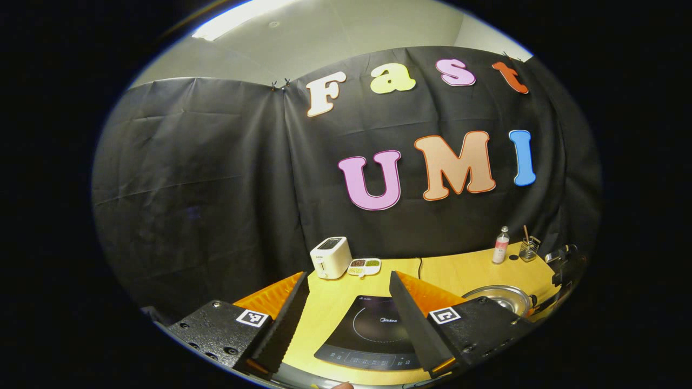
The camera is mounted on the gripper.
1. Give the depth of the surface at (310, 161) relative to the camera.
0.905 metres
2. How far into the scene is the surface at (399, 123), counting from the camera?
0.692 metres
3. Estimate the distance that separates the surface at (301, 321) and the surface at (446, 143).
0.965 metres
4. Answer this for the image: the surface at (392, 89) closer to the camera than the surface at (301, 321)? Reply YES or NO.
NO
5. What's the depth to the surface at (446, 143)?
0.632 metres
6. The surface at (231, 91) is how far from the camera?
0.661 metres
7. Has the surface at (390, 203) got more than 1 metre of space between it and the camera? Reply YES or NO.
NO
